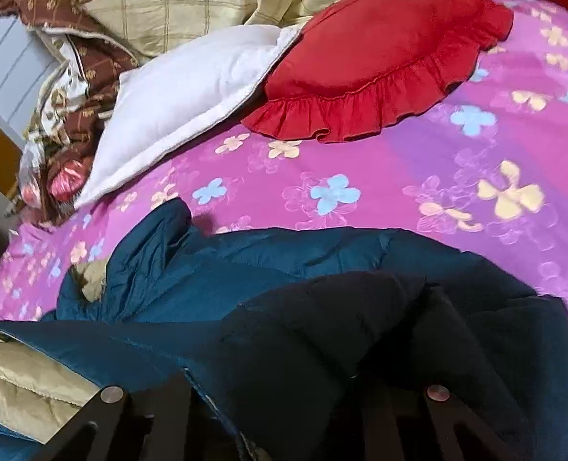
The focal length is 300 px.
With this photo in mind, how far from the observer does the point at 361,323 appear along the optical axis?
3.27 inches

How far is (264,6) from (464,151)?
0.548 meters

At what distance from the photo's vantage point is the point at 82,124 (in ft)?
1.775

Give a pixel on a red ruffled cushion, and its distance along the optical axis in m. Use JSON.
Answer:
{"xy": [378, 58], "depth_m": 0.231}

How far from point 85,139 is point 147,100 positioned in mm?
310

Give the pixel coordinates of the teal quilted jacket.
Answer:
(278, 282)

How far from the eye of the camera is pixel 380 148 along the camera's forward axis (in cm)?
23.3

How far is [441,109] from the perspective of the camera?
0.217 m

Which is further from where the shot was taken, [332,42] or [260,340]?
[332,42]

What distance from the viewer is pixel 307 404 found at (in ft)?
0.219

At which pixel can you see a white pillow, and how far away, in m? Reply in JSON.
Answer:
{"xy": [182, 101], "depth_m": 0.356}

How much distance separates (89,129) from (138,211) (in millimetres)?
396

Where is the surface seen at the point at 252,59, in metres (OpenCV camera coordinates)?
(-0.037, -0.214, 0.323)

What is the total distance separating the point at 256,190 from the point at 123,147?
26.4 centimetres

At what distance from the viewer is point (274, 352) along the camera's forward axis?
0.074 meters

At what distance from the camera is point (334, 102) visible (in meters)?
0.254

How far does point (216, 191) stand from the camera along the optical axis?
0.966ft

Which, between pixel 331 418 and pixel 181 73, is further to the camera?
pixel 181 73

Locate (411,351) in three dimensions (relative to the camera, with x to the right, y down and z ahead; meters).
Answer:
(0.045, 0.042, 0.090)

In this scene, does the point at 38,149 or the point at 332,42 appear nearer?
the point at 332,42
